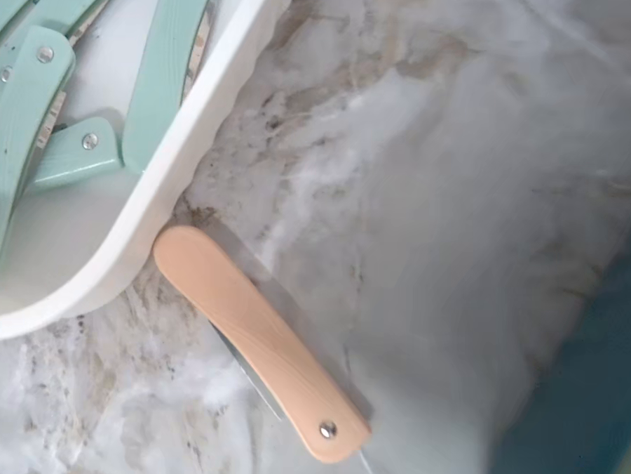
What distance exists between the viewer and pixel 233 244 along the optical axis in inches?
7.23

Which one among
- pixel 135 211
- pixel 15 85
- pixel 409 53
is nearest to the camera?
pixel 135 211

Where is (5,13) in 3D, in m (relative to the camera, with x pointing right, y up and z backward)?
(-0.130, 0.090, -0.180)

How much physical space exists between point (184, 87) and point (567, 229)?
0.476 ft

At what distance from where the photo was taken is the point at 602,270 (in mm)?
197

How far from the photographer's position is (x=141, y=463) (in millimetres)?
160

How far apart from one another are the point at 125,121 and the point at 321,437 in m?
0.131

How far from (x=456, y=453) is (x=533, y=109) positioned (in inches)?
4.69

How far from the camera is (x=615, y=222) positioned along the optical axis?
0.663 ft

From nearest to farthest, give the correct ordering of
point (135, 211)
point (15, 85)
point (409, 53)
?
point (135, 211) < point (15, 85) < point (409, 53)

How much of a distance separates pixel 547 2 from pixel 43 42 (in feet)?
0.635

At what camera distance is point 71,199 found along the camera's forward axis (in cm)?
17.8

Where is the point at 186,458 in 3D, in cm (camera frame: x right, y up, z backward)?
(-4.7, -7.6, -16.3)

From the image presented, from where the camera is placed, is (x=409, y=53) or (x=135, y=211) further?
(x=409, y=53)

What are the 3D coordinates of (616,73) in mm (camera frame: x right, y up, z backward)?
(101, 53, -215)

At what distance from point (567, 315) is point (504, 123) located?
6.7 centimetres

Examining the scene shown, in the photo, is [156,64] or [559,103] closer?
[156,64]

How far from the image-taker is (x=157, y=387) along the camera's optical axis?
16.7 cm

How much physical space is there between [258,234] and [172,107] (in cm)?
5.7

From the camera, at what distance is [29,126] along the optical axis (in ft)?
0.528

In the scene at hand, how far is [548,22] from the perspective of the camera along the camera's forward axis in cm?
21.8

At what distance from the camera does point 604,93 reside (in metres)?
0.213

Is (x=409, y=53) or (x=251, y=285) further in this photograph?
(x=409, y=53)
